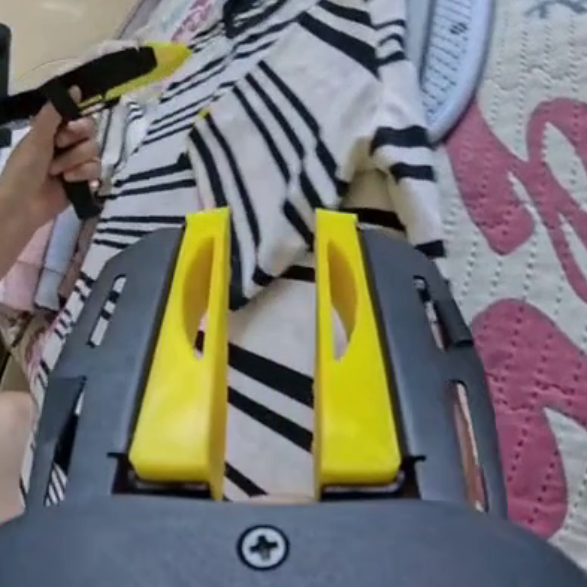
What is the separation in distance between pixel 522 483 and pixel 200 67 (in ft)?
2.20

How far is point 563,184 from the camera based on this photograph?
0.19m

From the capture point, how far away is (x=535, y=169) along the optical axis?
0.21m

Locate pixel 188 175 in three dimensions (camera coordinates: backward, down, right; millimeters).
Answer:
(-473, -138, -124)

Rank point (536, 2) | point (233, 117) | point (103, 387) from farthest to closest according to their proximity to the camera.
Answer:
point (233, 117)
point (536, 2)
point (103, 387)

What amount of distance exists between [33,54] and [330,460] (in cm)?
200.0

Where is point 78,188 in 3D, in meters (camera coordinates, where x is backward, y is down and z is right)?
(-0.346, -0.092, -0.198)

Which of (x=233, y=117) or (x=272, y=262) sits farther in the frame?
(x=233, y=117)

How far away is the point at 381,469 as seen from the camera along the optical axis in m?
0.07

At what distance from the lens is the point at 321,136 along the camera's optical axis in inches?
12.13

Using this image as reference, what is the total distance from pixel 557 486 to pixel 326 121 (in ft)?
0.94

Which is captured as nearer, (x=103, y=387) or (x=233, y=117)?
(x=103, y=387)

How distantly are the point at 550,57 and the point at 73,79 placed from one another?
1.157 feet

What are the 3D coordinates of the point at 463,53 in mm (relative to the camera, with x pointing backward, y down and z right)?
(-251, -165, 124)

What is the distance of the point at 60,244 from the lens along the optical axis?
0.78 metres

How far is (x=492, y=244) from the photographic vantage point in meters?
0.22

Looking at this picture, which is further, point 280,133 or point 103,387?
point 280,133

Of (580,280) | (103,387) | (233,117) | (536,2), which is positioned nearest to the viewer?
(103,387)

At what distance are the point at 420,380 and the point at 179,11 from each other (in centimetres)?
129.6

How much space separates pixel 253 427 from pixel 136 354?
0.22 metres

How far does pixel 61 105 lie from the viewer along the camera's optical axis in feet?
0.95

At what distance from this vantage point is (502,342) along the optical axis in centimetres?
20.0

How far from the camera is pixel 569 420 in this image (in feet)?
0.55
